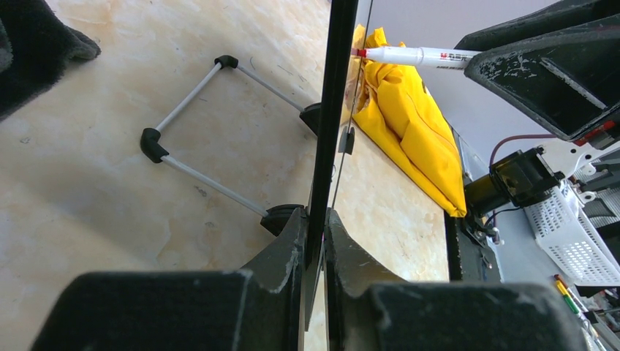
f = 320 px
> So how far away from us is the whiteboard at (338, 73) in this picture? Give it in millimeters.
79 millimeters.
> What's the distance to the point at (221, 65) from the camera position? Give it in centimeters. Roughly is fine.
31 centimeters.
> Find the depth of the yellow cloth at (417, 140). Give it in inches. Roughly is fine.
18 inches.
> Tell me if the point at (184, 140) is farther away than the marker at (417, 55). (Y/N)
Y.
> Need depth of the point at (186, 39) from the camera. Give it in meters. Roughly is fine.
0.29 meters.
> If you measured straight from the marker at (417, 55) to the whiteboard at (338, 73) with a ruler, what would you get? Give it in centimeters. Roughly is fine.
10 centimeters.
